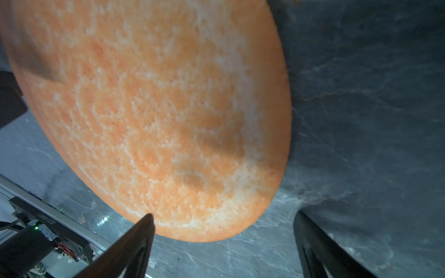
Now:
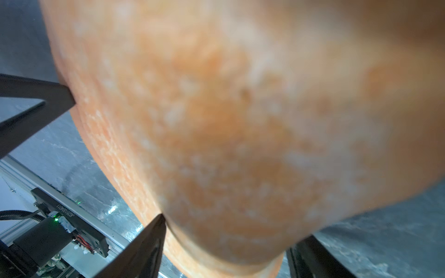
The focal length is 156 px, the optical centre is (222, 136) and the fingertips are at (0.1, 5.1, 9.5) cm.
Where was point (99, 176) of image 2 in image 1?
[75, 176]
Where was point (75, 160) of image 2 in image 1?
[52, 162]
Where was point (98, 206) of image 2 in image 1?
[78, 209]
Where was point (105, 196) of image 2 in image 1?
[84, 197]
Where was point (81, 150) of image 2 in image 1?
[57, 152]
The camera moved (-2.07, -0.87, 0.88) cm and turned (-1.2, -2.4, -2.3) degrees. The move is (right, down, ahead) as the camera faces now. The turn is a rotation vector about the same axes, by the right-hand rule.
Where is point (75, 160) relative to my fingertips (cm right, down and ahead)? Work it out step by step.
Same point in image 1: (52, 162)
Lens distortion: small
Corrected for the turn = (52, 162) rotated by (1.2, 2.4, 2.3) degrees = (65, 151)
Parallax in x = 65 - 75 = -10 px
Pixels from centre = 65 - 222 = -157 px
Depth = (focal length * move right - pixels from centre * move ahead) / parallax = (156 * (-2.07) - (-157) * 0.88) / (-10) = (-322.92 - (-138.16)) / (-10) = -184.76 / (-10) = 18.5 cm
Right of the camera ≈ -17.4 cm
Down from the camera ≈ 2.6 cm
From the fingertips = (right, down, depth) - fingertips = (-17.4, 2.6, 18.5) - (0.1, 5.1, 9.5) = (-17.5, -2.5, 9.0) cm
Between the fingers? no
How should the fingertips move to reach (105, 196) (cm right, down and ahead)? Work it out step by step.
Same point in image 1: (84, 197)
Lens distortion: small
Corrected for the turn = (84, 197) rotated by (1.2, 2.4, 2.3) degrees = (94, 186)
Parallax in x = 94 - 105 = -11 px
Pixels from centre = 94 - 222 = -128 px
Depth = (focal length * move right - pixels from centre * move ahead) / parallax = (156 * (-2.07) - (-128) * 0.88) / (-11) = (-322.92 - (-112.64)) / (-11) = -210.28 / (-11) = 19.1 cm
Right of the camera ≈ -14.4 cm
Down from the camera ≈ 6.8 cm
From the fingertips = (right, down, depth) - fingertips = (-14.4, 6.8, 19.1) - (0.1, 5.1, 9.5) = (-14.5, 1.7, 9.6) cm
Between the fingers? no
